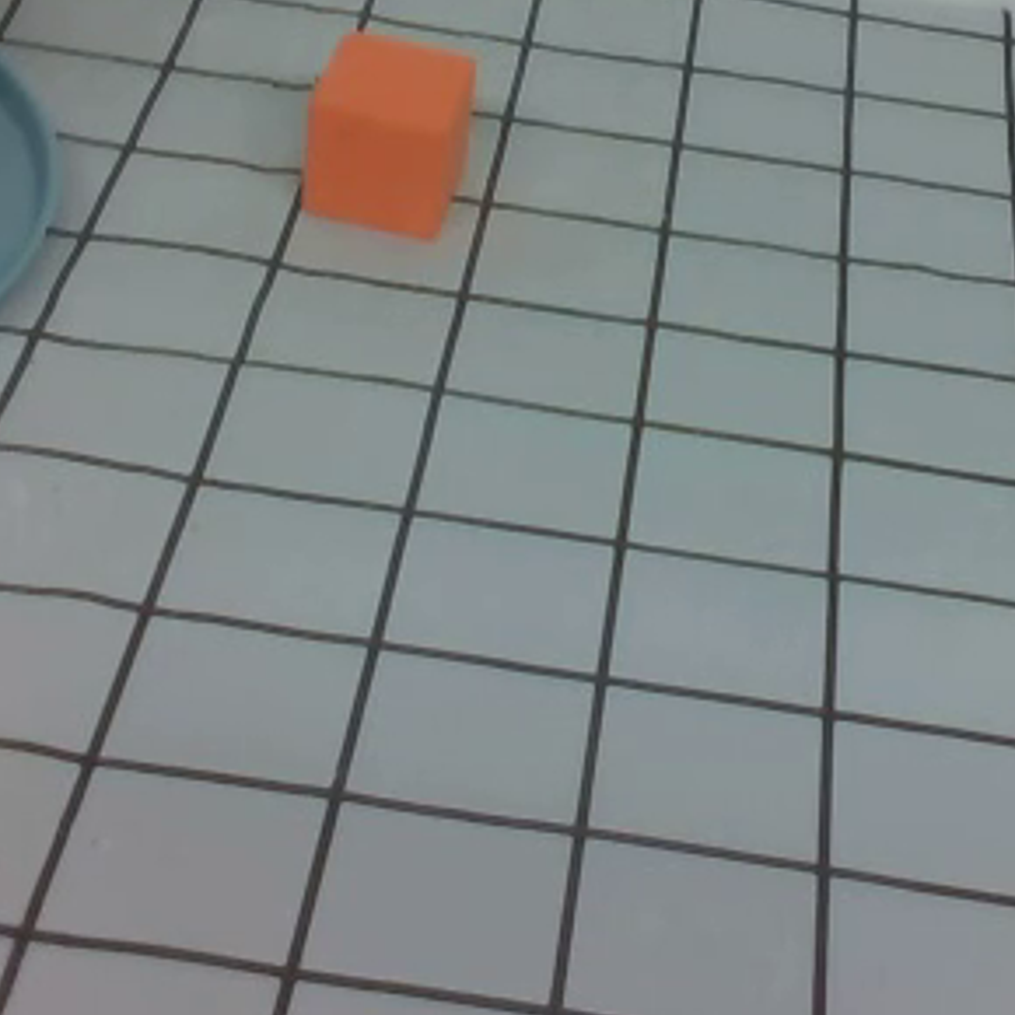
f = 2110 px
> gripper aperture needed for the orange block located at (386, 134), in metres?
Approximately 0.041 metres.
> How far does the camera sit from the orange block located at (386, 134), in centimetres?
Depth: 54.4 centimetres.
